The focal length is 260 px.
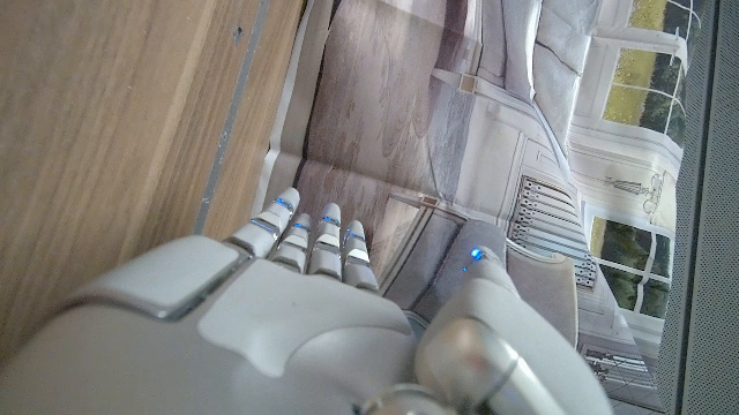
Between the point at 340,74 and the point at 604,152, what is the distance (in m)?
0.59

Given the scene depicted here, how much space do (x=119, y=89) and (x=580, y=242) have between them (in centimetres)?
59.2

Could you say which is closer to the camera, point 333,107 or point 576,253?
point 333,107

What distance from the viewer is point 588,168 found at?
1.850ft

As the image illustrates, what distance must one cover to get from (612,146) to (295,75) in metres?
0.67

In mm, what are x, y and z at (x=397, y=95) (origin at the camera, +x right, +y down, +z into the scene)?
(50, -166, 387)

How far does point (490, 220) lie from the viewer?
0.41 m

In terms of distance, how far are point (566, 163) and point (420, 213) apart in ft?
1.26

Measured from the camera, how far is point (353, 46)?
383mm

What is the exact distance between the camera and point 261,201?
392 mm

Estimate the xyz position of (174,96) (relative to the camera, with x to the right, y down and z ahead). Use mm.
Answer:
(-129, -74, 174)

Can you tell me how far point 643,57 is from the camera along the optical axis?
0.55 meters

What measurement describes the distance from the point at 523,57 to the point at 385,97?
275 millimetres

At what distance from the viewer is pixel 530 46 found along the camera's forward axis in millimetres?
502

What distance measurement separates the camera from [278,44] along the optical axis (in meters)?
0.34

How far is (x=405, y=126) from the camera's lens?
38.8 cm

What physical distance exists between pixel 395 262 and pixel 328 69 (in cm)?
28.8

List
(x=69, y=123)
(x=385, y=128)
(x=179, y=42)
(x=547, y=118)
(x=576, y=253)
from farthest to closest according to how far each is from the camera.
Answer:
(x=547, y=118) > (x=576, y=253) > (x=385, y=128) > (x=179, y=42) > (x=69, y=123)

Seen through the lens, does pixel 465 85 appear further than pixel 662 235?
No

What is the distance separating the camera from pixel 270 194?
39.2cm

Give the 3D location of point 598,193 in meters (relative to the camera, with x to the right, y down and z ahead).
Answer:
(0.516, -0.042, 0.563)

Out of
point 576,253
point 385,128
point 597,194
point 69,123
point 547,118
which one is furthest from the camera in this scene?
point 597,194

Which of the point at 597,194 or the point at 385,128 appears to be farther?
the point at 597,194
